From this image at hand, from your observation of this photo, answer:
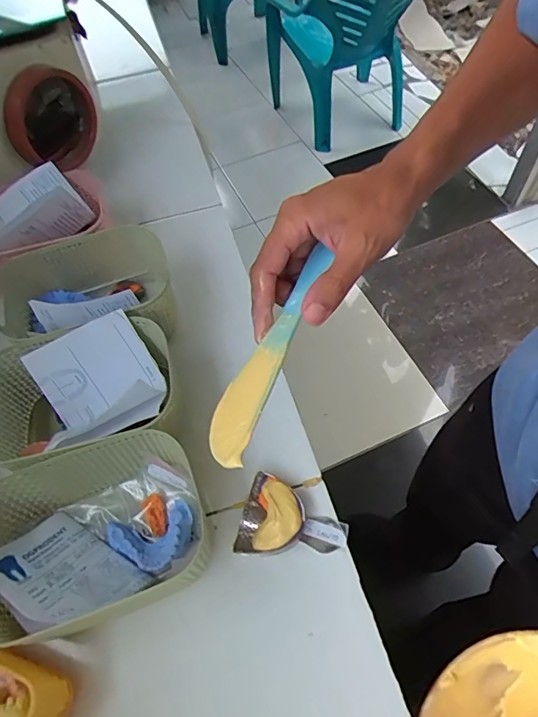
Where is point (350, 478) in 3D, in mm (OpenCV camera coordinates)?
(224, 328, 1265)

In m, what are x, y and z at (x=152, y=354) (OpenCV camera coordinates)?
(-0.112, -0.004, 0.444)

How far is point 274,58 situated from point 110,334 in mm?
2126

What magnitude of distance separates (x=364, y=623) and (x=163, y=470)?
20.2 cm

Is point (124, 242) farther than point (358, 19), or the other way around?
point (358, 19)

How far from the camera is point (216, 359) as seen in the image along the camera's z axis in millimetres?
560

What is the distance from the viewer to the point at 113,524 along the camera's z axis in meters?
0.38

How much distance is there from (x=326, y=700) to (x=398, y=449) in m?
1.02

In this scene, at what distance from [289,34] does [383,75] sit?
1.938 ft

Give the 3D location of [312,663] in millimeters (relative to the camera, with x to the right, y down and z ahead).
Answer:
(33, 231, 350)

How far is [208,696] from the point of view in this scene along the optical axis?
13.26 inches

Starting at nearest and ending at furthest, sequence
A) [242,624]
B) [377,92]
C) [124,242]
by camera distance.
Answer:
[242,624] < [124,242] < [377,92]

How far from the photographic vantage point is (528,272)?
1600 mm

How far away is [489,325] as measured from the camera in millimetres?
1479

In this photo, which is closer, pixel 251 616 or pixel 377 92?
pixel 251 616

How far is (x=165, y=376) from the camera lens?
0.45 meters

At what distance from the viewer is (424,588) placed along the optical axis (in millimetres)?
993

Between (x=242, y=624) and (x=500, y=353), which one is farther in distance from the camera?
(x=500, y=353)

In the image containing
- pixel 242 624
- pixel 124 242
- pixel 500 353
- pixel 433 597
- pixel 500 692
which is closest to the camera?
pixel 500 692

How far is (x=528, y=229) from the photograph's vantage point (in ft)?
5.62

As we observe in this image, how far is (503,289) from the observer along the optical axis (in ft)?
5.09

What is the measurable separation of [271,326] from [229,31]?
2.72m

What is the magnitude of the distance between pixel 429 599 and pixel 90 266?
938mm
